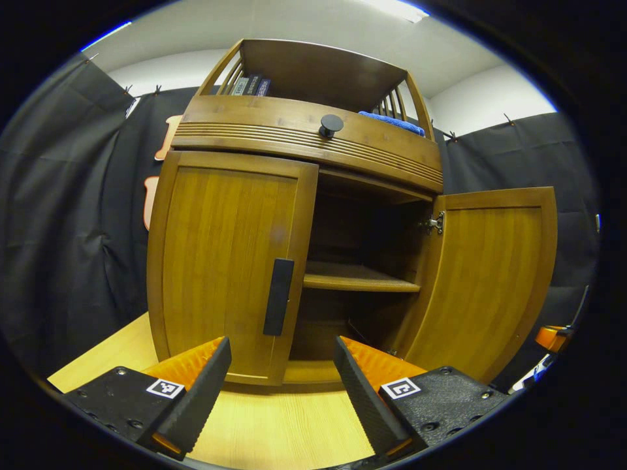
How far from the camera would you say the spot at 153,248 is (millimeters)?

268 mm.

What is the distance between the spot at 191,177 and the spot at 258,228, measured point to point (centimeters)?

Approximately 15.1 cm.

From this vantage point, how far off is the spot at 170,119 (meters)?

0.702 m or so.

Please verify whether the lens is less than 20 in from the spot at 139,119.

no

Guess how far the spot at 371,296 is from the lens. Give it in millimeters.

Close to 611 mm.

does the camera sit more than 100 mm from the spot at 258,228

yes

